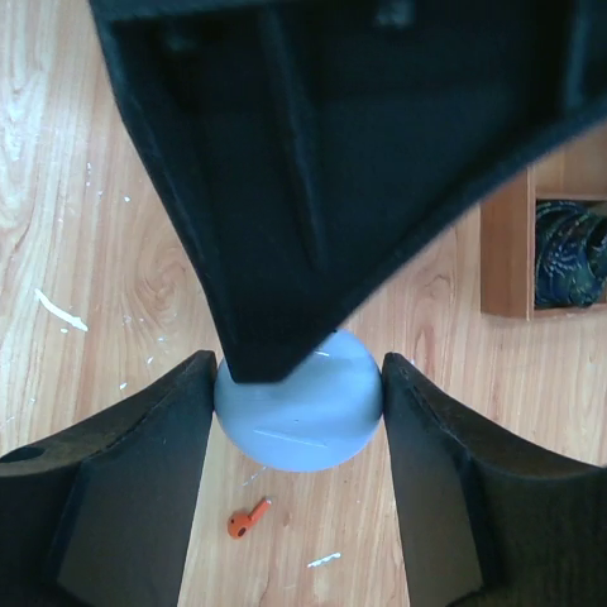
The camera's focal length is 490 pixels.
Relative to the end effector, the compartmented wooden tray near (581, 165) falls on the right.
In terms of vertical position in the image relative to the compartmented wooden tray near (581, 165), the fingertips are further down.
